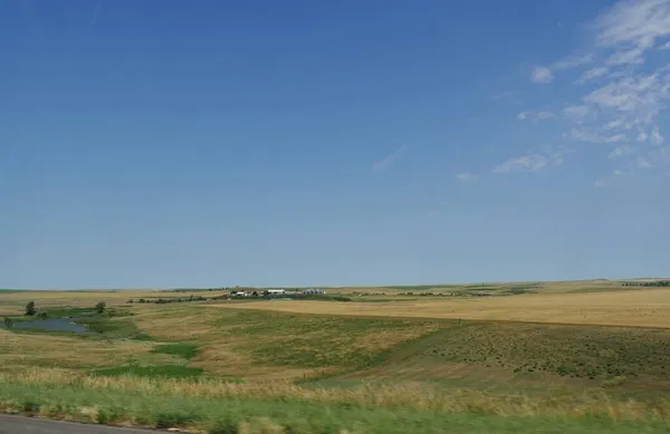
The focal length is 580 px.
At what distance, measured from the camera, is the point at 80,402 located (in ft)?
57.7

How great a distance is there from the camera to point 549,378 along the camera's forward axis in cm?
4712

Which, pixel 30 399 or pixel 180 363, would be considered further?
pixel 180 363

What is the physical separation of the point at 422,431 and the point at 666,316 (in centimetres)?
7608

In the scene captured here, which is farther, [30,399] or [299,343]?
[299,343]

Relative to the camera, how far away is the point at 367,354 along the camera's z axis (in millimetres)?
66375

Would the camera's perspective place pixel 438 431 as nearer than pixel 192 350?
Yes

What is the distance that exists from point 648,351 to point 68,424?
50755 millimetres

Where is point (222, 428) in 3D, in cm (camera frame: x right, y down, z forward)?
(-262, 496, 1362)

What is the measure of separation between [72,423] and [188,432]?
3575 millimetres

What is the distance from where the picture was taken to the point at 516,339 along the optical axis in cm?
6444

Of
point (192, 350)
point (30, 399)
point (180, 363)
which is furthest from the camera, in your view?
point (192, 350)

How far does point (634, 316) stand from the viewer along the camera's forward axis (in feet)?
257

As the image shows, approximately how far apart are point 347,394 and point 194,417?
7138 millimetres

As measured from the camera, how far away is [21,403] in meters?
17.6

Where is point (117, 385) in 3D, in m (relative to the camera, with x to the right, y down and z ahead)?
(-8.70, 6.76, 23.36)

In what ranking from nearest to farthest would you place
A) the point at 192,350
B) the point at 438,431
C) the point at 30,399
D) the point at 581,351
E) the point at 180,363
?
the point at 438,431 → the point at 30,399 → the point at 581,351 → the point at 180,363 → the point at 192,350

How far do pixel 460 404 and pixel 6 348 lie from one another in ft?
239

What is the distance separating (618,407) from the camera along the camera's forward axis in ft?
56.3

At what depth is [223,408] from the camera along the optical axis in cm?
1597

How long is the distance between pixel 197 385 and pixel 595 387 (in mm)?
31305

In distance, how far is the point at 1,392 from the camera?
1997cm

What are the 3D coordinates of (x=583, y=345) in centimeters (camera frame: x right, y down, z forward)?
(2476, 1280, 5809)
